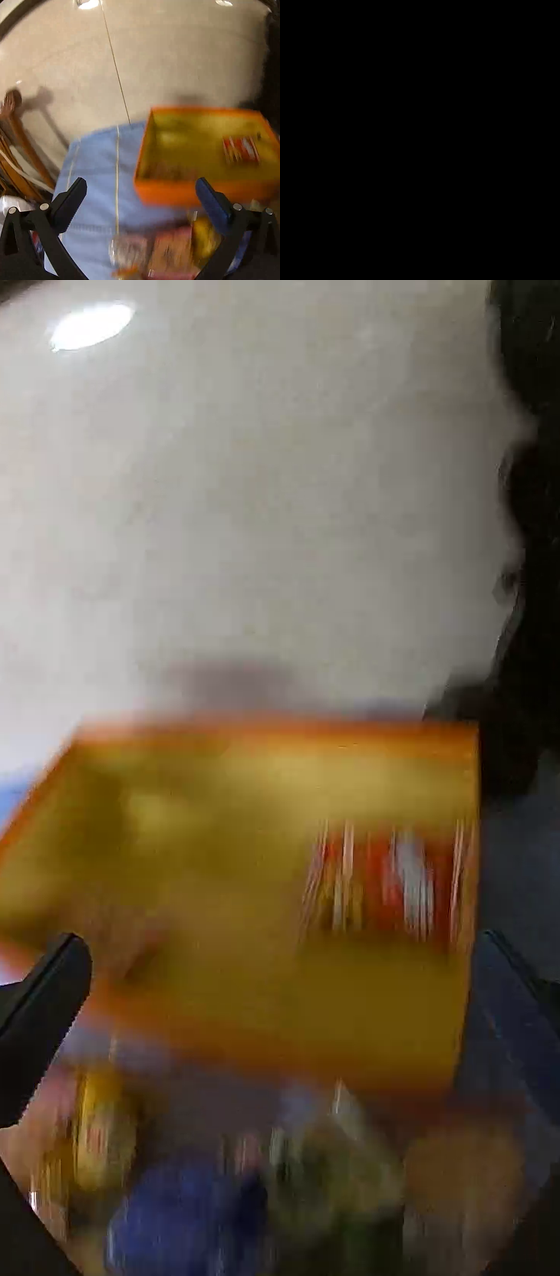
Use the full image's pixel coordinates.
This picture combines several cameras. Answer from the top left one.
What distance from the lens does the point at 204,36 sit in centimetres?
24.0

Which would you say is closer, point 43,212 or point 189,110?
point 43,212

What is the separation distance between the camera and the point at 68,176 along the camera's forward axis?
34.8 cm

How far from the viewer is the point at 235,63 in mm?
276

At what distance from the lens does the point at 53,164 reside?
0.57 m

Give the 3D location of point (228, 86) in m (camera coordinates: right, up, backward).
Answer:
(0.280, 0.172, -0.329)

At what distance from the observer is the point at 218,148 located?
311 millimetres

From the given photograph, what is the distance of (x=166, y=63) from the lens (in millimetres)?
303

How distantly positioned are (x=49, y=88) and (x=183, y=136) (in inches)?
17.10

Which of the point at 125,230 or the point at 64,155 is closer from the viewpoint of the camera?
the point at 125,230

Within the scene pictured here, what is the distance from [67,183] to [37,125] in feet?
0.94

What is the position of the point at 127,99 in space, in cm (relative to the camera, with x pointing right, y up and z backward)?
(-3.7, 11.7, -37.4)

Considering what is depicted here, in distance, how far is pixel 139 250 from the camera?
0.573ft

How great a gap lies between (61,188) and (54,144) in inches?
9.62

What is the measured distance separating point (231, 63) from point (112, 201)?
0.51m

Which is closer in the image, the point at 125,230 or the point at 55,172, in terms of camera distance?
the point at 125,230

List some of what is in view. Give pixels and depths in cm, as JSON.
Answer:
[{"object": "red-and-white crinkly snack bag", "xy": [241, 151], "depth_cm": 25.9}, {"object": "light-blue checked cloth", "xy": [99, 161], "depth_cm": 37.3}]

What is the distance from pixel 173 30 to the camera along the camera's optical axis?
24.2cm
